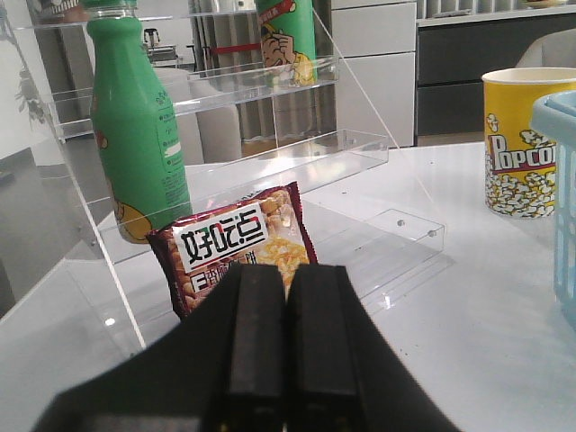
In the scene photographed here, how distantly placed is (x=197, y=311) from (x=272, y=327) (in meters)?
0.015

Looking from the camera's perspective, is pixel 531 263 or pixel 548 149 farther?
pixel 548 149

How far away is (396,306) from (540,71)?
381 millimetres

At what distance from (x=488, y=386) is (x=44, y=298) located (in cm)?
45.9

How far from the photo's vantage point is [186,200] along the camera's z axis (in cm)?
39.6

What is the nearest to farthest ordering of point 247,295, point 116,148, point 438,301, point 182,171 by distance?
1. point 247,295
2. point 116,148
3. point 182,171
4. point 438,301

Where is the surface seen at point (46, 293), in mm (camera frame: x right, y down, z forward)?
(-279, 112, 512)

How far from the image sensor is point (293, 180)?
45.1cm

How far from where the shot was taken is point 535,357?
35.2 centimetres

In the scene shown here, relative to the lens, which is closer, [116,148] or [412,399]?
[412,399]

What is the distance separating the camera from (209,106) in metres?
0.452

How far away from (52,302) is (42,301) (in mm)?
13

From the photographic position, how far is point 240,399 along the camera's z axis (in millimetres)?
71

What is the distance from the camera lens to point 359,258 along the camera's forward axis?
0.520 meters

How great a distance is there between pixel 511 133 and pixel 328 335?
0.532 meters

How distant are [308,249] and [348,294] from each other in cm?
31.6

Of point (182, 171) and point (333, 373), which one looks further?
point (182, 171)

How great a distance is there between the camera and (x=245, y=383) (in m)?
0.072

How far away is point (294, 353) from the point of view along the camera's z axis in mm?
80

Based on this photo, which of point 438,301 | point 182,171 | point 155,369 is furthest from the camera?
point 438,301

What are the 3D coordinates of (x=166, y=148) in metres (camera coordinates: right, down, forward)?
(-0.100, -0.039, 0.363)

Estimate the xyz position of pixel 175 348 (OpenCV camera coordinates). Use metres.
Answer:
(-0.019, 0.026, 0.075)

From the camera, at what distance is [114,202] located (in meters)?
0.375
